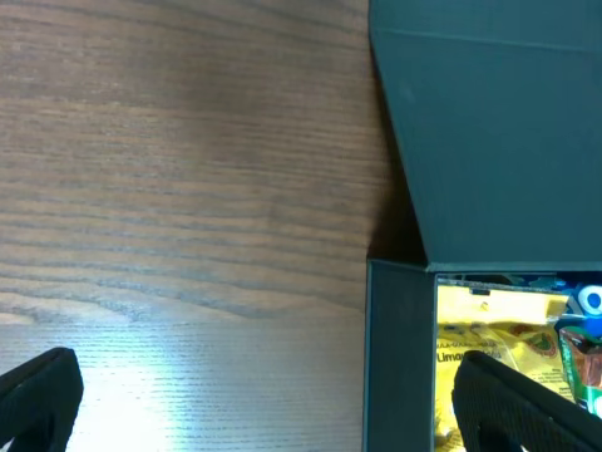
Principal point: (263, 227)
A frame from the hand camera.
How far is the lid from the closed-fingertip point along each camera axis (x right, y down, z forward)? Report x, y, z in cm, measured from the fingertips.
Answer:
(17.2, -7.9, 16.3)
